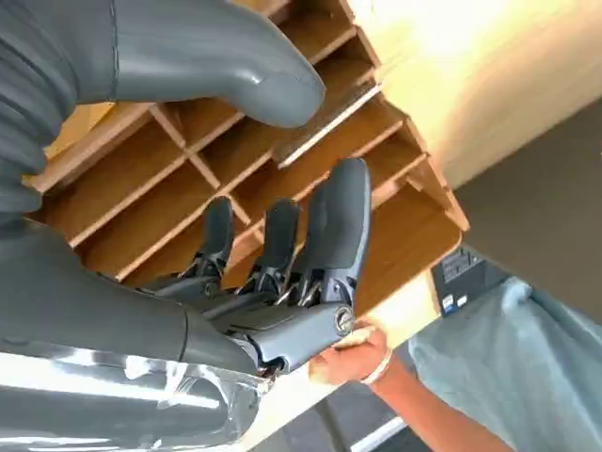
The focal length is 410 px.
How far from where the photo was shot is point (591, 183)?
31.1 cm

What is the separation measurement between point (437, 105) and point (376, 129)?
0.541ft

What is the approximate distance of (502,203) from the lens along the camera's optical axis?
0.36 meters

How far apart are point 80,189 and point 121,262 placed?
0.05 m

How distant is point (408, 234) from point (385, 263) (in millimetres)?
24

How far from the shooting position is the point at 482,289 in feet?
1.97

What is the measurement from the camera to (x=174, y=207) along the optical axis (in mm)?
222

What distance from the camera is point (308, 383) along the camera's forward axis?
22.67 inches

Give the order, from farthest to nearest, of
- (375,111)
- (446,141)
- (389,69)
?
(446,141)
(389,69)
(375,111)

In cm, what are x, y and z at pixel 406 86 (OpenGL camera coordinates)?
(8.6, 11.3, -32.6)

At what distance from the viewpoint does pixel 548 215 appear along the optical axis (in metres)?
0.30

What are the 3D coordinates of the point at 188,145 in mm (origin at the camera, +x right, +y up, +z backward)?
(-54, 39, -199)

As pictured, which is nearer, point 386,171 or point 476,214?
point 386,171

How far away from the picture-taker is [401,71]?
1.031 feet

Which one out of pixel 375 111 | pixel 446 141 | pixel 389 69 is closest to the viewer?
pixel 375 111

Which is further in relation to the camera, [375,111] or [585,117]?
[585,117]

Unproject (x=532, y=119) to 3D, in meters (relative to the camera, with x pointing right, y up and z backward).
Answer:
(0.241, 0.111, -0.413)

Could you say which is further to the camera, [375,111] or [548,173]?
[548,173]

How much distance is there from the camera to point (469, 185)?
16.72 inches

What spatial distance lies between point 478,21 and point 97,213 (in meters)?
0.31

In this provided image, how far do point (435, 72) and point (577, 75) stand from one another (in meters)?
0.19

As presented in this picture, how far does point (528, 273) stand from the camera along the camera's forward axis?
264mm

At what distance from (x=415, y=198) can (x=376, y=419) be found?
3.01m
